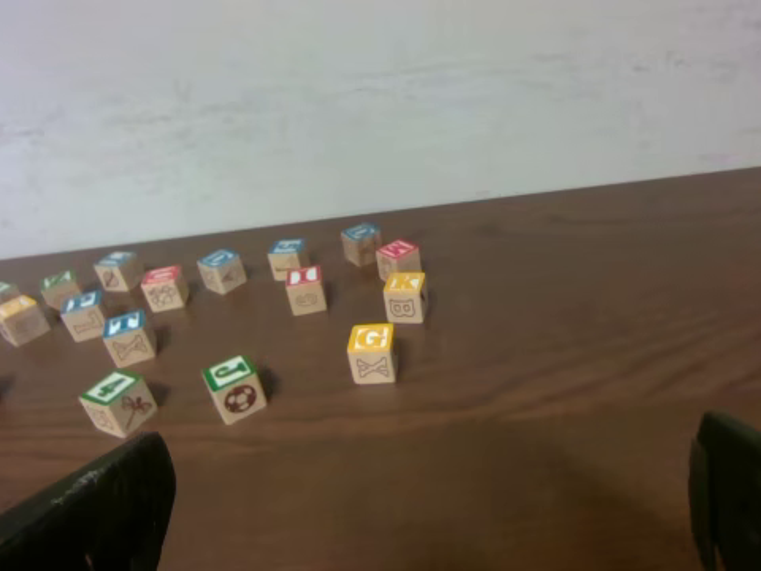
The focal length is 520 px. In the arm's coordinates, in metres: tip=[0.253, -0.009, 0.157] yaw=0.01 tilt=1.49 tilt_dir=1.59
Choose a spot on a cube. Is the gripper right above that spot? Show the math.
Cube: pixel (119, 405)
Where the gripper would land: below the picture
Gap right in the picture ≈ -0.212 m
Gap up in the picture ≈ 0.185 m
Picture right, in the arm's axes = (cos(yaw), sin(yaw)) = (cos(0.01), sin(0.01)) = (1.000, 0.010)
Picture up, in the arm's axes = (-sin(yaw), cos(yaw)) = (-0.010, 1.000)
Move = gap right × picture right + gap up × picture up = -0.212 × (1.000, 0.010) + 0.185 × (-0.010, 1.000) = (-0.214, 0.183) m
Goal = tip + move = (0.253, -0.009) + (-0.214, 0.183) = (0.039, 0.174) m
Distance to move = √((-0.214)² + 0.183²) = 0.282 m
Lined up (within 0.02 m)? 0.282 ≥ 0.02, so no
